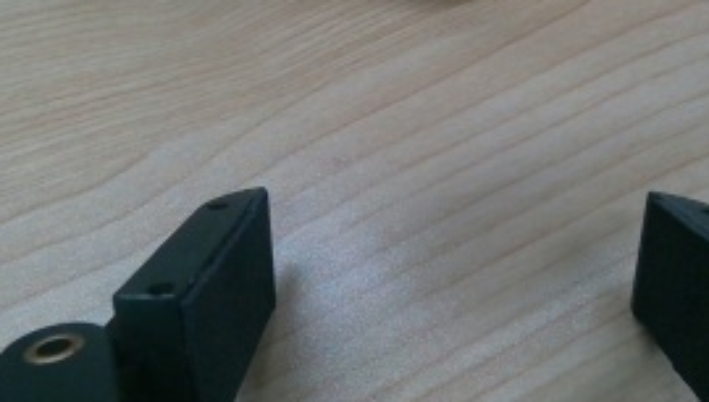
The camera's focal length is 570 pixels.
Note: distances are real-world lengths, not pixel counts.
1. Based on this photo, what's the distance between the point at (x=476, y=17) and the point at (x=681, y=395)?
9.5cm
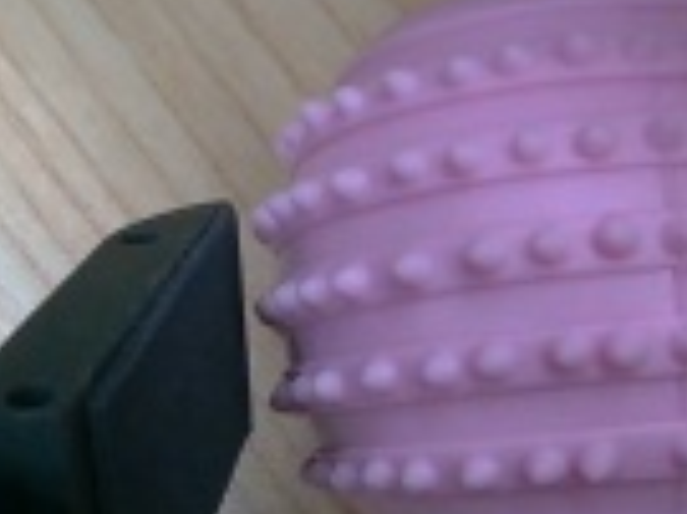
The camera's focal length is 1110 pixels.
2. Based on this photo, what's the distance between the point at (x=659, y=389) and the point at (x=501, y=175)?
1.7cm
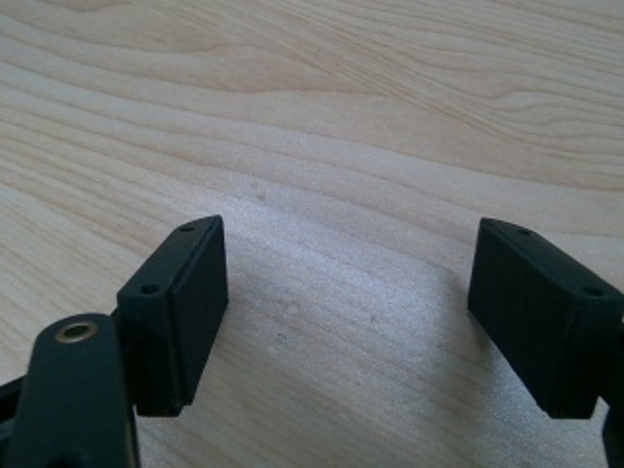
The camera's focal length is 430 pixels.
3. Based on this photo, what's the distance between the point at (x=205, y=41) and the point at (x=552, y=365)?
14.6cm
